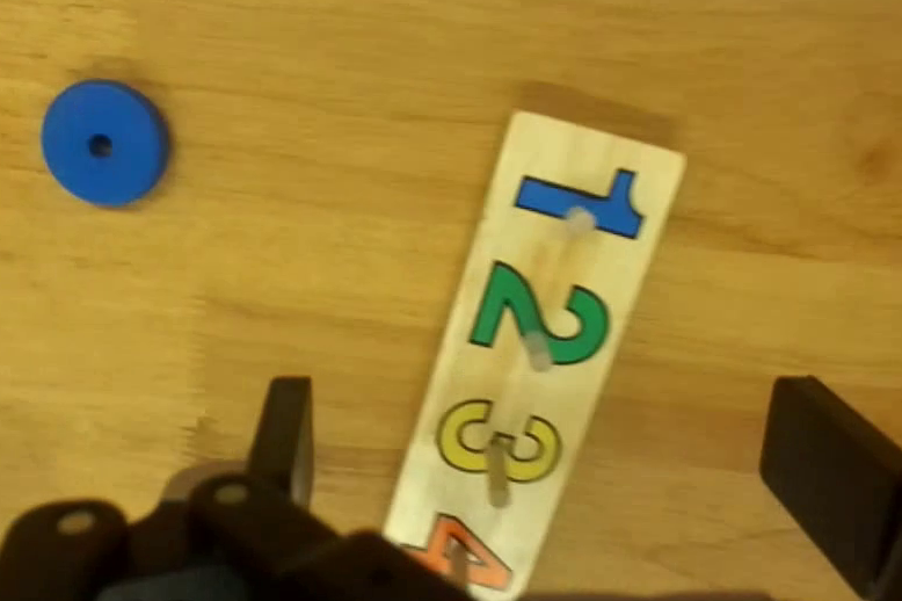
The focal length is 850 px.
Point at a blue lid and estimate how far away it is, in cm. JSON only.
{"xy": [104, 137], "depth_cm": 26.6}
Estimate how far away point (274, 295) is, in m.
0.28
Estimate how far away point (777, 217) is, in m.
0.26
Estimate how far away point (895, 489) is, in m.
0.12
